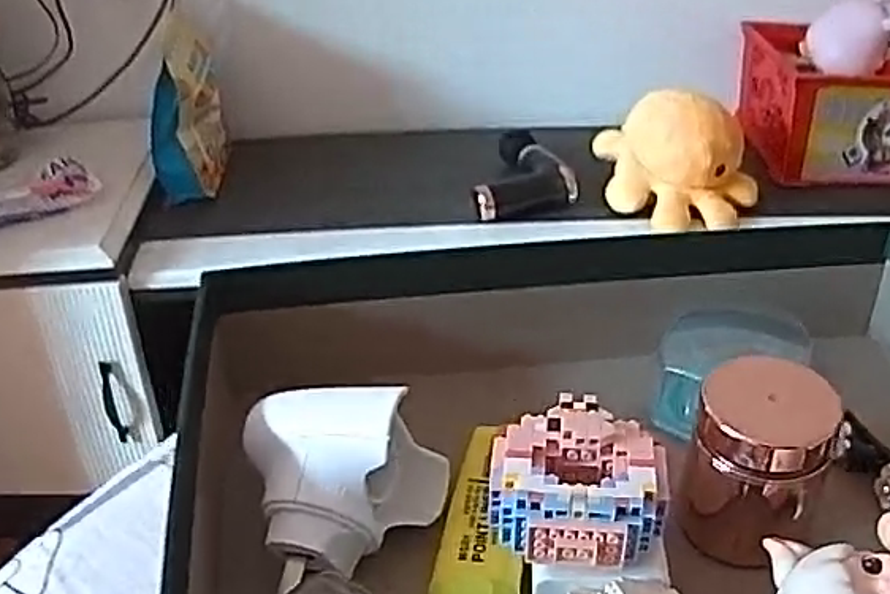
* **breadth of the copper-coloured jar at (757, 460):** 41 mm.
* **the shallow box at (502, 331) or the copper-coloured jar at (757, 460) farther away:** The shallow box.
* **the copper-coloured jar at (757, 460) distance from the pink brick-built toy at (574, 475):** 54 mm.
